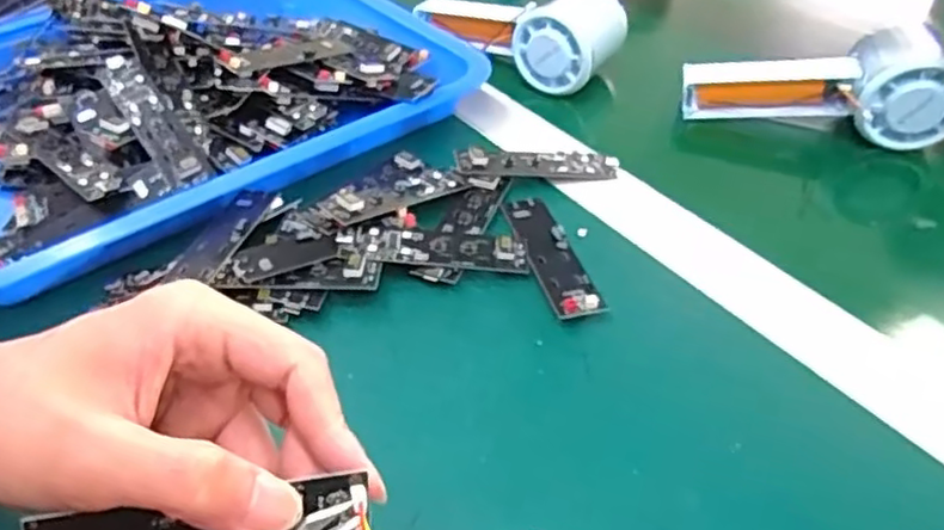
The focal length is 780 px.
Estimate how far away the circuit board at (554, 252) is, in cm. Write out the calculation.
Edges: (517, 200), (584, 317)
Actual span ≈ 6.7 cm
Span in pixels = √((584 − 517)² + (317 − 200)²) = 135 px
Depth = focal length × actual span / span in pixels = 780 × 6.7 / 135 = 38.7 cm
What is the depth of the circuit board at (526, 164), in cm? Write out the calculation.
Edges: (456, 161), (619, 168)
Actual span ≈ 9.1 cm
Span in pixels = √((619 − 456)² + (168 − 161)²) = 163 px
Depth = focal length × actual span / span in pixels = 780 × 9.1 / 163 = 43.5 cm
